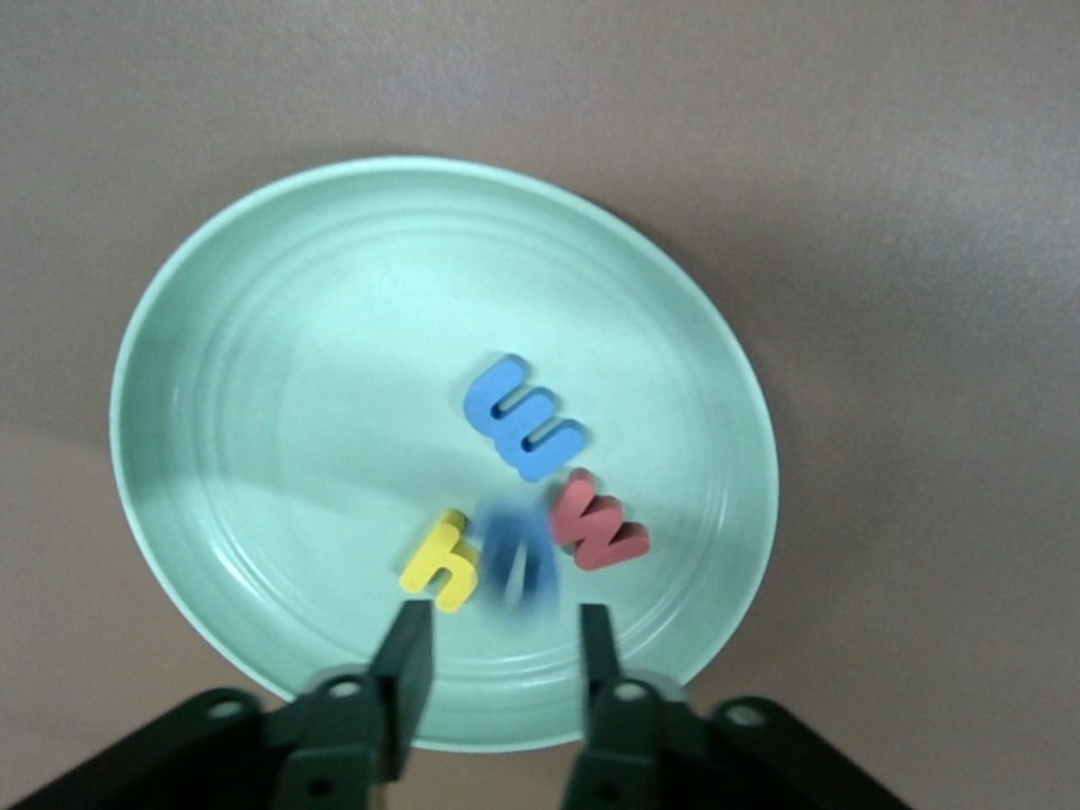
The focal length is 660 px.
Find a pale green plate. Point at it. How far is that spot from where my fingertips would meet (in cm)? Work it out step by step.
Where the fingertips would meet: pixel (504, 659), depth ≈ 16.4 cm
Pale green plate: pixel (253, 338), depth ≈ 20.1 cm
Forward = object depth - fingertip depth = 20.1 - 16.4 = 3.7 cm
Right of the fingertips ≈ -7.9 cm
Down from the fingertips ≈ -8.5 cm
Total distance = √(forward² + right² + down²) = √(3.7² + (-7.9)² + (-8.5)²) = 12.2 cm
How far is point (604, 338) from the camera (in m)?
0.193
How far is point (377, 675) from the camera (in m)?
0.128
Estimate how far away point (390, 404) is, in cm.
20.9
